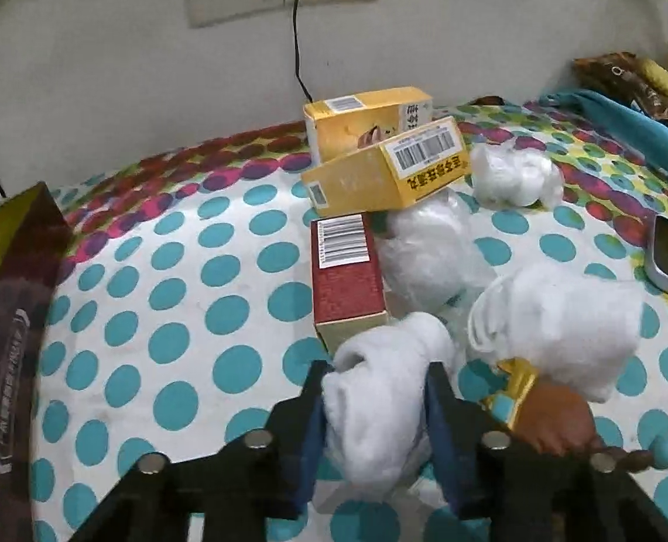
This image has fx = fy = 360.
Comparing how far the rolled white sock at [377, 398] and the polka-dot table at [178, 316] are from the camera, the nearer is the rolled white sock.
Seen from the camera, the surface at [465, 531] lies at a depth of 10 cm.
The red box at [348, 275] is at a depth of 15 cm.
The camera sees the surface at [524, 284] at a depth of 11 cm.
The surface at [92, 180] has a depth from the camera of 32 cm.
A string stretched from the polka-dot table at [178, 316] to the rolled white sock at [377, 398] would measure 13 cm.
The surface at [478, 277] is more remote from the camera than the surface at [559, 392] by 5 cm.
